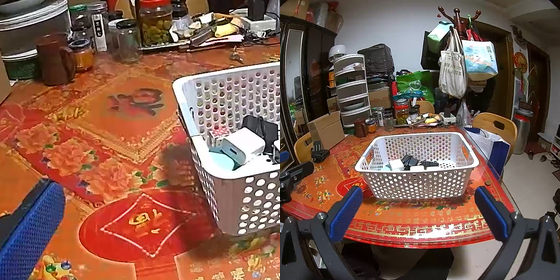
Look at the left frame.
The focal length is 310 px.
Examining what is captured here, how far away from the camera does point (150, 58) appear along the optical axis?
0.823 m

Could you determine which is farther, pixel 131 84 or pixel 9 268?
pixel 131 84

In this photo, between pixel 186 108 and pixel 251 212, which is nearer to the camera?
pixel 251 212

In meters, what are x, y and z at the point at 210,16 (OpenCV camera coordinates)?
(0.217, -0.389, 0.921)

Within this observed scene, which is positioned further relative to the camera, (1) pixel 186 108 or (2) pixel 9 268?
(1) pixel 186 108

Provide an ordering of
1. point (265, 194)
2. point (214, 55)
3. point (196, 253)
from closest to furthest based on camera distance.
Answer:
point (265, 194), point (196, 253), point (214, 55)

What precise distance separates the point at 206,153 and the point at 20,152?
0.392 meters

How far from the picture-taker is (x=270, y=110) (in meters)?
0.464

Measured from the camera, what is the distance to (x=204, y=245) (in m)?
0.352

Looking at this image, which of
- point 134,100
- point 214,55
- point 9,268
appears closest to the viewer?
point 9,268

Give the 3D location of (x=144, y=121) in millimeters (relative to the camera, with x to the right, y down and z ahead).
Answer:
(8, -34, 588)

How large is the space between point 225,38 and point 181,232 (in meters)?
0.626

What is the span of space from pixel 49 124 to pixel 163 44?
0.410 meters

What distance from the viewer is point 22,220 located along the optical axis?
97 millimetres

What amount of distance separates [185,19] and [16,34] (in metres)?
0.491

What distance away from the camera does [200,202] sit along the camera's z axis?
0.408 meters

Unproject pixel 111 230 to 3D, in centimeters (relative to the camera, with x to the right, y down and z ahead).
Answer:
(-3.9, 11.6, 39.4)

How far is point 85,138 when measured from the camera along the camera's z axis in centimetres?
56.6

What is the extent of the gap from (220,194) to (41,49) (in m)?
0.598

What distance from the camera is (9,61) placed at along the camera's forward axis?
0.804 m

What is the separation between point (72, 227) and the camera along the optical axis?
0.405 metres

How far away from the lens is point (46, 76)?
75.9 centimetres

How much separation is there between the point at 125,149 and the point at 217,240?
23.1 cm
